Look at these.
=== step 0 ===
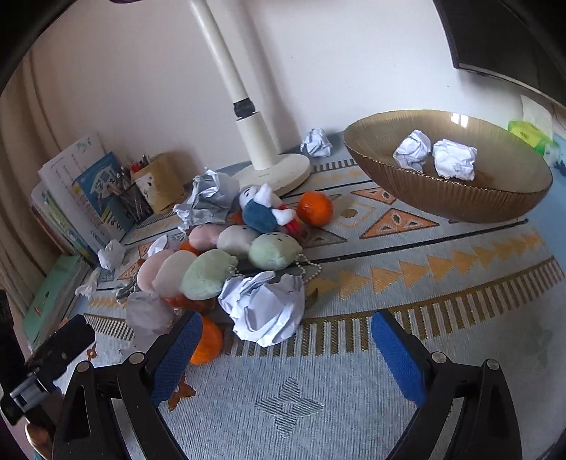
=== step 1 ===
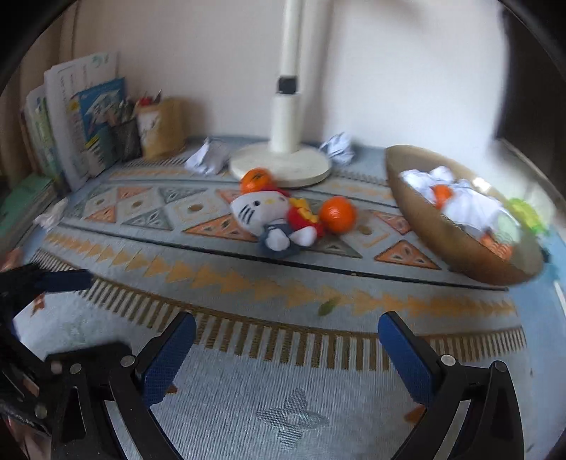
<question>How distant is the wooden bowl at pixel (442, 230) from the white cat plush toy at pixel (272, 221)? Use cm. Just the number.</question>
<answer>15.0</answer>
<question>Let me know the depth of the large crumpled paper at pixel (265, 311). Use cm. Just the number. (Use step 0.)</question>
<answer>13.1</answer>
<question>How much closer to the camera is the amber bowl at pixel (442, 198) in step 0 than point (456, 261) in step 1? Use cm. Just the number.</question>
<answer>3.1</answer>
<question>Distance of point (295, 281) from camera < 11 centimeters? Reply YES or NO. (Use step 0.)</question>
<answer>NO</answer>
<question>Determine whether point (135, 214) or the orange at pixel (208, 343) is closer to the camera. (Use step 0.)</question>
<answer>orange at pixel (208, 343)</answer>
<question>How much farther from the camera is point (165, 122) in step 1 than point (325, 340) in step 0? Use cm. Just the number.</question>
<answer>16.2</answer>
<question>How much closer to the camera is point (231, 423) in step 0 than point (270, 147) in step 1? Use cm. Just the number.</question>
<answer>22.3</answer>
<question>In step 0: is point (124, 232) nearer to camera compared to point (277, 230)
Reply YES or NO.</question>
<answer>NO</answer>
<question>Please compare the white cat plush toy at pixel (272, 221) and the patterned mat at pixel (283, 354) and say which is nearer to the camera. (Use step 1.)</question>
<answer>patterned mat</answer>
